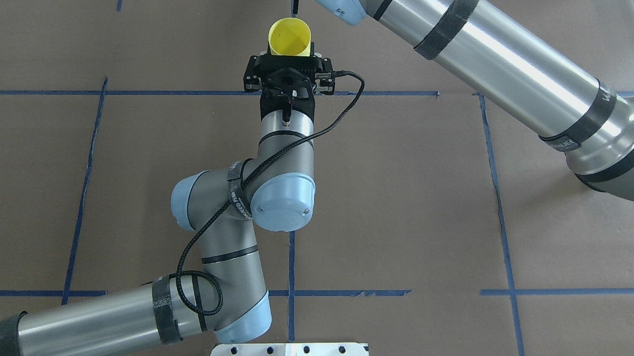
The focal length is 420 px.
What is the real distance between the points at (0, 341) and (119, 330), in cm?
12.2
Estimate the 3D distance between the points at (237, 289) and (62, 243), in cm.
44.8
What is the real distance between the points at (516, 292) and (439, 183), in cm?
23.2
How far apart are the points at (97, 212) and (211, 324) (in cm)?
40.3
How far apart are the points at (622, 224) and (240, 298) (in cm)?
74.0
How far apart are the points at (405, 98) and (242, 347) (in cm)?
57.2
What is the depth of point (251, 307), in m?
0.530
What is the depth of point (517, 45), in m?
0.401
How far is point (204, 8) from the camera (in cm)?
97.6
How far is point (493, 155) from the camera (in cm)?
85.2
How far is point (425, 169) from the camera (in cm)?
84.2
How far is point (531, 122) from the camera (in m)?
0.430
